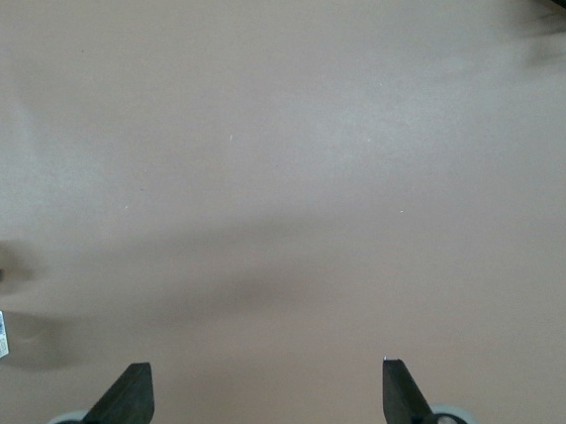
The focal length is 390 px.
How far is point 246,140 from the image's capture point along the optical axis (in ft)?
1.85

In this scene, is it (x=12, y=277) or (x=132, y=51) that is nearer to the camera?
(x=132, y=51)

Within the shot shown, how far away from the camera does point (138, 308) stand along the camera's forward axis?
60.5cm

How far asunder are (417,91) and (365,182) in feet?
0.47

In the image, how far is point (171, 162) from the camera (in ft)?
1.89

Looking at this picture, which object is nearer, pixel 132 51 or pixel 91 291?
pixel 132 51

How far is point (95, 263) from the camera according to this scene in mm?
603

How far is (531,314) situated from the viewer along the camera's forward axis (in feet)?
1.83

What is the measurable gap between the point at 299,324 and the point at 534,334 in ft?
1.15

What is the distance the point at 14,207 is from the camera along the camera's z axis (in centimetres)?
60.3

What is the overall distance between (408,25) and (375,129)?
144mm

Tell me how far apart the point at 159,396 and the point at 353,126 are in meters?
0.52

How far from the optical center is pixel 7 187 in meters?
0.60

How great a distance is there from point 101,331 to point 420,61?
0.62 meters

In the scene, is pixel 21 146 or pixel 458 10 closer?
pixel 458 10

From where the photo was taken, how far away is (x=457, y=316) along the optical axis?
56.7cm

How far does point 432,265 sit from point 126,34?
546mm

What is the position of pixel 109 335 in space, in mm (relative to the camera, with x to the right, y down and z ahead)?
(-272, 195, 614)

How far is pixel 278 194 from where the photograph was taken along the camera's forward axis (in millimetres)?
569

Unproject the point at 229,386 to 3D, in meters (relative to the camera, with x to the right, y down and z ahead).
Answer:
(-0.083, 0.275, 0.607)

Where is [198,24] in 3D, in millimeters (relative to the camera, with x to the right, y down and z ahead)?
(-117, -260, 552)
